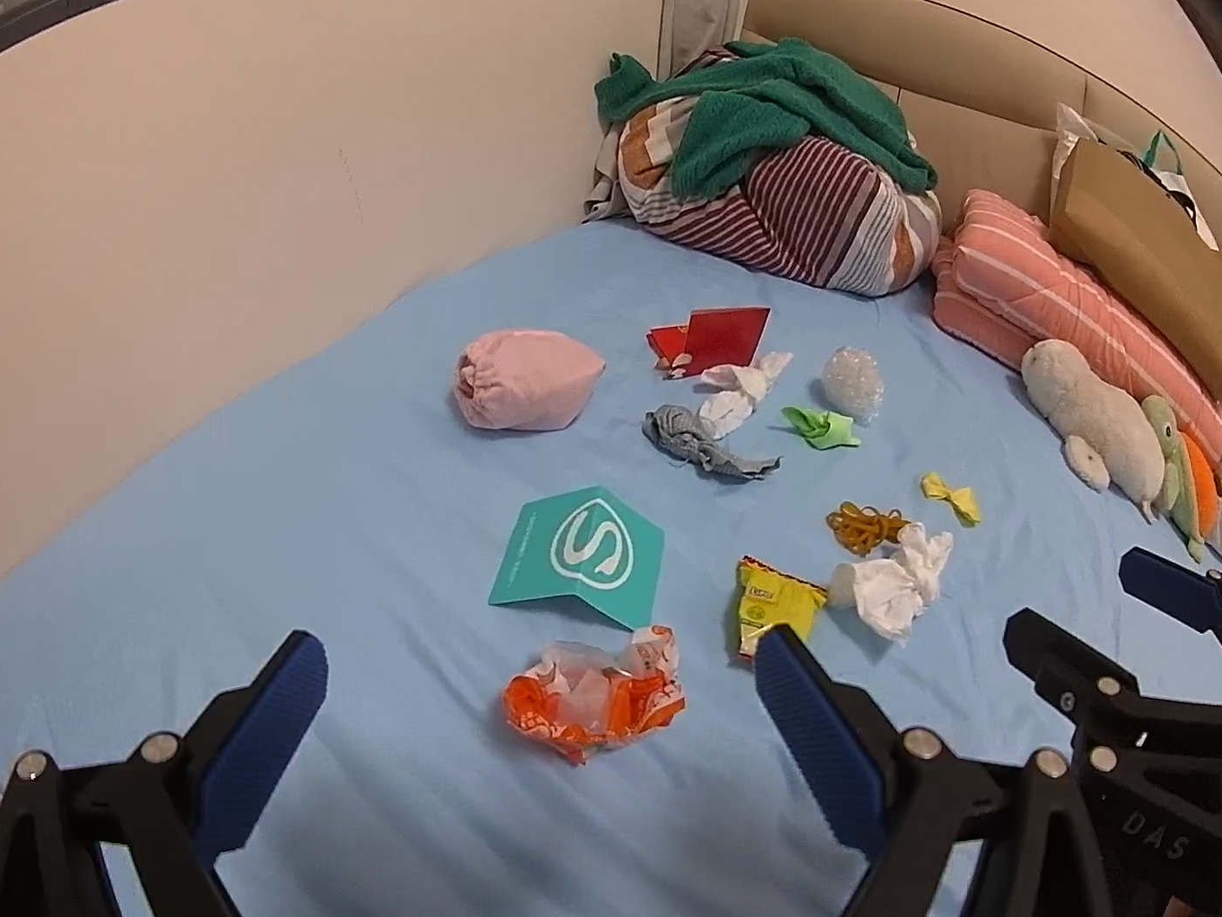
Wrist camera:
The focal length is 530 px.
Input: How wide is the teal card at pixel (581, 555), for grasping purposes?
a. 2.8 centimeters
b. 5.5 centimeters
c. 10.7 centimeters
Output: c. 10.7 centimeters
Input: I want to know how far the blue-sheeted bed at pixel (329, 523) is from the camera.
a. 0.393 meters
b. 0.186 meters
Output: a. 0.393 meters
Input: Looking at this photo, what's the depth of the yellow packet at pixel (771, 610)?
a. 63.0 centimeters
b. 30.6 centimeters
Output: b. 30.6 centimeters
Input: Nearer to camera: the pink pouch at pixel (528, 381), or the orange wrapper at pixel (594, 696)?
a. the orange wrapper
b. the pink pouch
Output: a. the orange wrapper
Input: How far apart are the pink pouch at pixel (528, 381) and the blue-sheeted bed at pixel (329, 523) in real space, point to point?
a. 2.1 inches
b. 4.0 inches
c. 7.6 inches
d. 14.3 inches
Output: c. 7.6 inches
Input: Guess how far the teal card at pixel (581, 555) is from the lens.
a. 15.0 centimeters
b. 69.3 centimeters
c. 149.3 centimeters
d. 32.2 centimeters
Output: d. 32.2 centimeters
